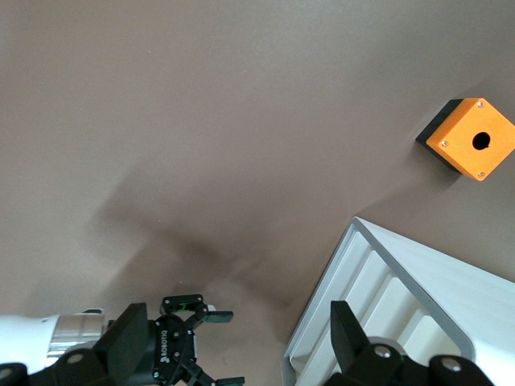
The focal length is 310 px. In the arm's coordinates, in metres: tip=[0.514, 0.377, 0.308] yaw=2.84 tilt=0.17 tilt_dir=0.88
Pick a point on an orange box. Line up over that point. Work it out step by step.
Orange box: at (471, 139)
Going straight down, the gripper lands at: (263, 177)
Error right in the picture ≈ 0.256 m
Error up in the picture ≈ 0.061 m
Picture right, in the arm's axes = (cos(yaw), sin(yaw)) = (cos(2.84), sin(2.84)) = (-0.955, 0.297)
Picture up, in the arm's axes = (-sin(yaw), cos(yaw)) = (-0.297, -0.955)
Move = error right × picture right + error up × picture up = 0.256 × (-0.955, 0.297) + 0.061 × (-0.297, -0.955) = (-0.263, 0.018) m
Target = tip + move = (0.514, 0.377) + (-0.263, 0.018) = (0.251, 0.395) m
Distance to move = √((-0.263)² + 0.018²) = 0.264 m
Lined up before moving (within 0.02 m)? 0.264 ≥ 0.02, so no
